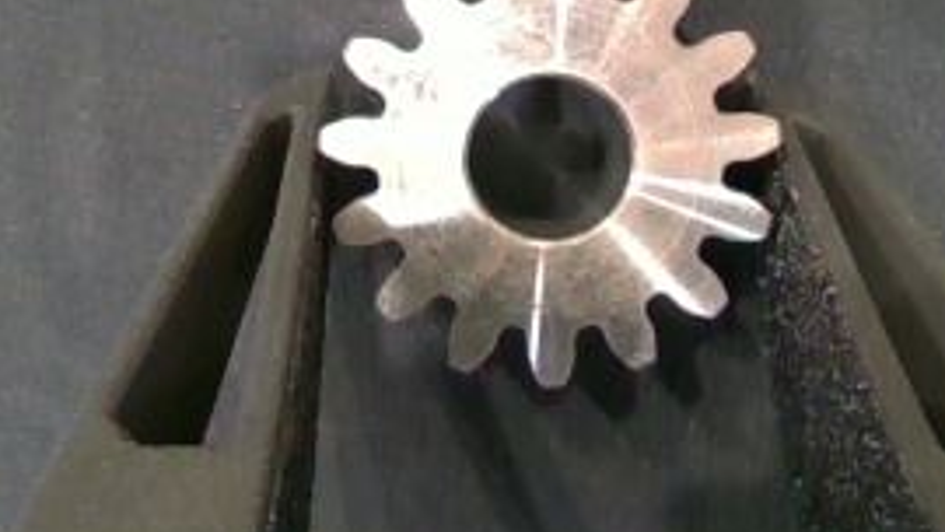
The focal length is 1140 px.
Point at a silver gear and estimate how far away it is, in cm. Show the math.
Pixel: (558, 285)
Opposite edges: (357, 200), (725, 112)
Size in the image = sqrt((725 - 357)^2 + (200 - 112)^2) = 378 px
Actual size: about 3.7 cm
Depth = focal length * actual size / size in the image = 1140 * 3.7 / 378 = 11.2 cm
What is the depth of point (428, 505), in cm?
13.1
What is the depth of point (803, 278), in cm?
10.1
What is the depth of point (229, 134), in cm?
12.9
